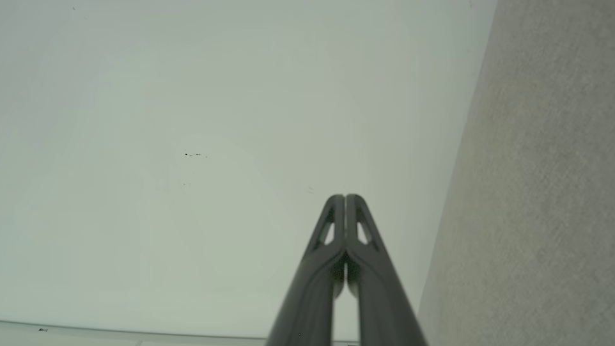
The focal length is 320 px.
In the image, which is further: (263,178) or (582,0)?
(263,178)

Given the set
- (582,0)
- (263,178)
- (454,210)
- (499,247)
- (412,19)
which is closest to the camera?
(582,0)

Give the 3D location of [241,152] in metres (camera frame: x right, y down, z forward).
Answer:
(-0.138, -0.044, 0.687)

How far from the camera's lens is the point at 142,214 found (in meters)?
0.828

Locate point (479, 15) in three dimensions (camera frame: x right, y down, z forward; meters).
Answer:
(0.271, -0.251, 0.471)

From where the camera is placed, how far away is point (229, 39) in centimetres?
56.4

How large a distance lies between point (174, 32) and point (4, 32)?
33.1cm

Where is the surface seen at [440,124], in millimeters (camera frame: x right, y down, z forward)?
(255, -95, 582)

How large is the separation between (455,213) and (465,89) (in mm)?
275

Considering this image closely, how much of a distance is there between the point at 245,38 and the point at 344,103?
8.07 inches

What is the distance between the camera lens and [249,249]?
85.4 cm

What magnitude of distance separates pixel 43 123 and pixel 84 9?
0.950ft

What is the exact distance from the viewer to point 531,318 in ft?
0.676

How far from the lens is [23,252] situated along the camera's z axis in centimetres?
99.7

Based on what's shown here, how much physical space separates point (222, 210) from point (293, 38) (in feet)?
1.446

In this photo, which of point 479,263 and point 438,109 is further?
point 438,109

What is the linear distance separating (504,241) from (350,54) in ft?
1.325

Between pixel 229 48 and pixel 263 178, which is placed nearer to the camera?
pixel 229 48

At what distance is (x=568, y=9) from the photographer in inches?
7.06

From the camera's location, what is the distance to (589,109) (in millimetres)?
160

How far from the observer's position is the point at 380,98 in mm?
573

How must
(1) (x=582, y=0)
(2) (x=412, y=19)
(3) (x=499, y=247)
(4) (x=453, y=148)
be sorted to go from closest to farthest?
(1) (x=582, y=0)
(3) (x=499, y=247)
(2) (x=412, y=19)
(4) (x=453, y=148)

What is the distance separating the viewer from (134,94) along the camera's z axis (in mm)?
646
